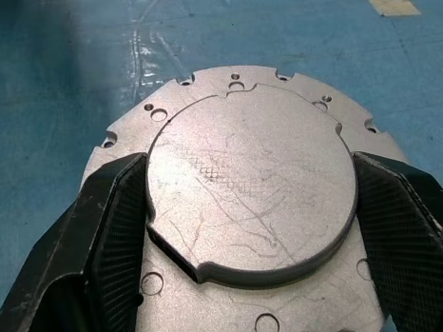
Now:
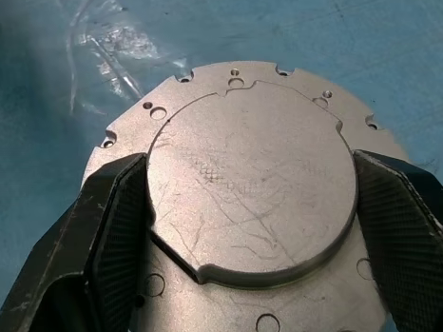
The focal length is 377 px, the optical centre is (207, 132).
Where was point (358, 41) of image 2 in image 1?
[421, 78]
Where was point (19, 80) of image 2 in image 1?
[83, 66]
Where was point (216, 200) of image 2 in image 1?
moved
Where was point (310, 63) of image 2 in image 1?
[372, 92]
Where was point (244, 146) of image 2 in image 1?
moved
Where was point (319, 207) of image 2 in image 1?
moved
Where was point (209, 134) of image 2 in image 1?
moved
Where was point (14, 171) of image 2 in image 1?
[70, 153]
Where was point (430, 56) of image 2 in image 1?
out of view
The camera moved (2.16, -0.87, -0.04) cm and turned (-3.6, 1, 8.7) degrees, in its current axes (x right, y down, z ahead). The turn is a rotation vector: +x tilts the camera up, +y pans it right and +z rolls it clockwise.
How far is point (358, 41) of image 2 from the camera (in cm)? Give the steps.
In image 1: (421, 78)
Lens distortion: small
Without the rotation = (421, 78) rotated by (3.6, -1, -8.7) degrees = (403, 23)
Parallax in x = 403 − 358 = 45 px
Pixels from centre = 403 − 207 = 196 px
Depth = (focal length × move right − pixels from centre × move ahead) / parallax = (377 × 2.16 − 196 × (-0.04)) / 45 = (814.32 − (-7.84)) / 45 = 822.16 / 45 = 18.3 cm
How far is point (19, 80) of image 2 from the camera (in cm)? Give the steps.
In image 1: (83, 66)
Lens distortion: small
Without the rotation = (83, 66) rotated by (3.6, -1, -8.7) degrees = (64, 61)
Parallax in x = 64 − 19 = 45 px
Pixels from centre = 64 − 207 = -143 px
Depth = (focal length × move right − pixels from centre × move ahead) / parallax = (377 × 2.16 − (-143) × (-0.04)) / 45 = (814.32 − 5.72) / 45 = 808.6 / 45 = 18.0 cm
